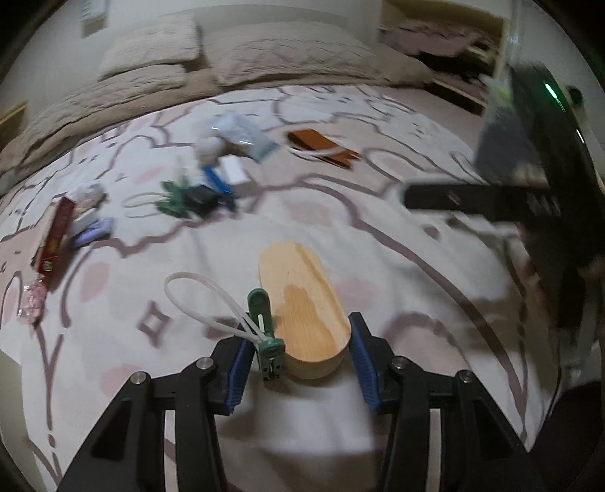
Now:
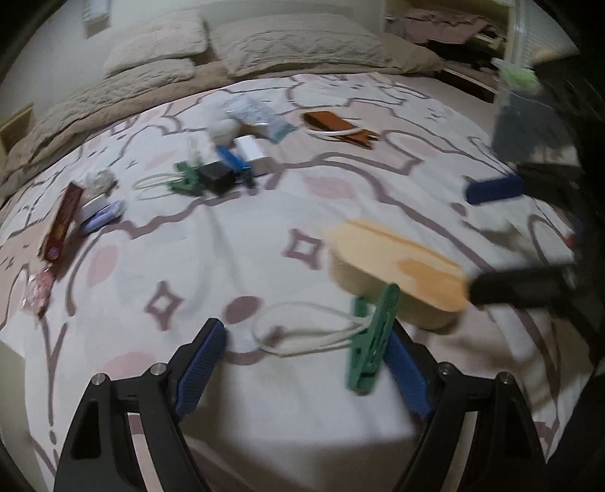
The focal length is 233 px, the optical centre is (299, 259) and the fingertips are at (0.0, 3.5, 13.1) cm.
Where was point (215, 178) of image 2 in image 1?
[199, 202]
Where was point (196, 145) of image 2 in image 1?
[183, 163]
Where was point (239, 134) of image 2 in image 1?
[223, 152]
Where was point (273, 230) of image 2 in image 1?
[253, 256]
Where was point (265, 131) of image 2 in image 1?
[248, 150]
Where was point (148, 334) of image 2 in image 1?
[140, 350]
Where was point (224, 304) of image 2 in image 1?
[208, 326]
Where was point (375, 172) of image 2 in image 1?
[352, 195]
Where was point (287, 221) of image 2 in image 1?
[266, 248]
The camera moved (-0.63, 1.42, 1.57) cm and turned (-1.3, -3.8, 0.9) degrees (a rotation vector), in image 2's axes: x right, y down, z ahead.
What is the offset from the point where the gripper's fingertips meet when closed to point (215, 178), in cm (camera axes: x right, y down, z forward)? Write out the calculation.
Match in image 1: (199, 202)
Lens distortion: too large to triangulate
Estimated depth ≈ 18.3 cm
Right of the camera ≈ -7.3 cm
Down from the camera ≈ -7.0 cm
From the fingertips = (right, down, depth) - fingertips = (-7.3, -7.0, 18.3) - (0.0, 3.5, 13.1) = (-7.3, -10.5, 5.2) cm
If I closed now, would that point be between the fingertips? no
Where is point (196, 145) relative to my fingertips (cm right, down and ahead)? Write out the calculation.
Match in image 1: (183, 163)
Lens distortion: too large to triangulate
Estimated depth ≈ 25.6 cm
Right of the camera ≈ -13.4 cm
Down from the camera ≈ -14.9 cm
From the fingertips = (right, down, depth) - fingertips = (-13.4, -14.9, 25.6) - (0.0, 3.5, 13.1) = (-13.4, -18.4, 12.5) cm
If I closed now, would that point be between the fingertips? no
